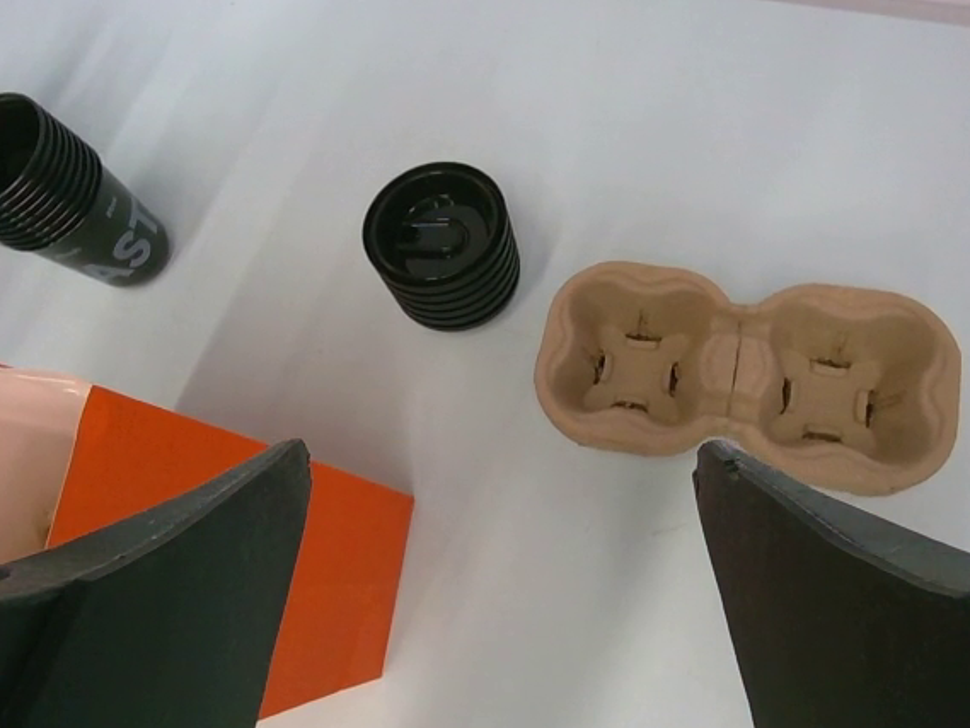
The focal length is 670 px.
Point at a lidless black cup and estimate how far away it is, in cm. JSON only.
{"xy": [33, 188], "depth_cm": 40.9}
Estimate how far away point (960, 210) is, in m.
0.42
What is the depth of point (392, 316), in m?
0.48
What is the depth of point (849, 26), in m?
0.47
